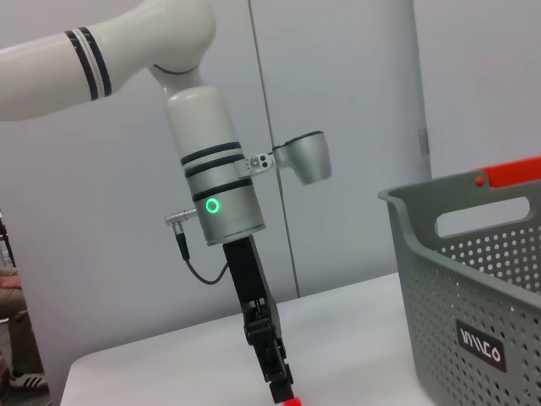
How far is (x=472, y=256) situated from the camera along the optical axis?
56.4cm

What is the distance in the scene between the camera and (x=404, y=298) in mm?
501

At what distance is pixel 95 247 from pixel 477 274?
2.018 ft

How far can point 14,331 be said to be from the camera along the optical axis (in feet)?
8.249

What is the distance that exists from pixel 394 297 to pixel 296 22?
45.8 centimetres

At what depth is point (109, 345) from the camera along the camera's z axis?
2.672 ft

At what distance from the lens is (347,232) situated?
890 mm

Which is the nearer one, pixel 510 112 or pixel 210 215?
pixel 210 215

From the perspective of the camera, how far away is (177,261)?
2.722 ft

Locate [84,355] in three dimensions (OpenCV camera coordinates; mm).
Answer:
(-299, 236, 807)

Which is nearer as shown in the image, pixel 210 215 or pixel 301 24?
pixel 210 215

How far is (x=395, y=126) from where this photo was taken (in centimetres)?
88.0

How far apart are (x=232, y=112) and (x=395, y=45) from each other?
0.297 m

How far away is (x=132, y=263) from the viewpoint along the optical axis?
2.670 ft

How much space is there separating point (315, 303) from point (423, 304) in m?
0.367

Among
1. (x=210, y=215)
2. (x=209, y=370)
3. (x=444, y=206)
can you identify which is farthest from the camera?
(x=209, y=370)

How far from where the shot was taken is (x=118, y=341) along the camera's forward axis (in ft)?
2.685

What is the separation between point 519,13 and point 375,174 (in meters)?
0.330

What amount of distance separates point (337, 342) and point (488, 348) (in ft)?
1.029

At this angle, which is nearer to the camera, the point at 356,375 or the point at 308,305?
the point at 356,375

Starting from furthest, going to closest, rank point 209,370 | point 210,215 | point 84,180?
point 84,180
point 209,370
point 210,215

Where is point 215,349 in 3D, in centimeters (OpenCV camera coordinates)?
(-8.3, 19.8, 70.3)

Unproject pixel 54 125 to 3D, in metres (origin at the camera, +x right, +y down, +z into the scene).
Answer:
(-0.326, -0.117, 0.762)
